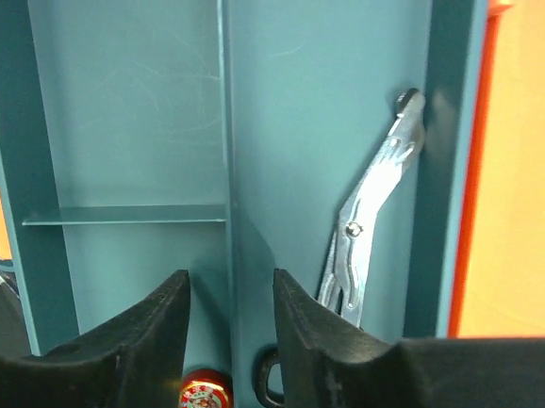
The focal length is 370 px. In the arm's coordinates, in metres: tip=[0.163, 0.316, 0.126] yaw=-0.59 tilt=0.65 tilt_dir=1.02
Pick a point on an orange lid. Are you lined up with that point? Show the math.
Orange lid: pixel (206, 390)
Going straight down, the gripper lands at: (230, 277)
Error right in the picture ≈ -0.012 m
Error up in the picture ≈ -0.055 m
Picture right, in the arm's axes = (cos(yaw), sin(yaw)) = (cos(-0.59), sin(-0.59)) = (0.831, -0.556)
Picture up, in the arm's axes = (-sin(yaw), cos(yaw)) = (0.556, 0.831)
Move = error right × picture right + error up × picture up = -0.012 × (0.831, -0.556) + (-0.055) × (0.556, 0.831) = (-0.041, -0.039) m
Target = tip + move = (0.163, 0.316) + (-0.041, -0.039) = (0.122, 0.277) m
Length of the move = √((-0.041)² + (-0.039)²) = 0.057 m
Lined up (within 0.02 m)? 0.057 ≥ 0.02, so no
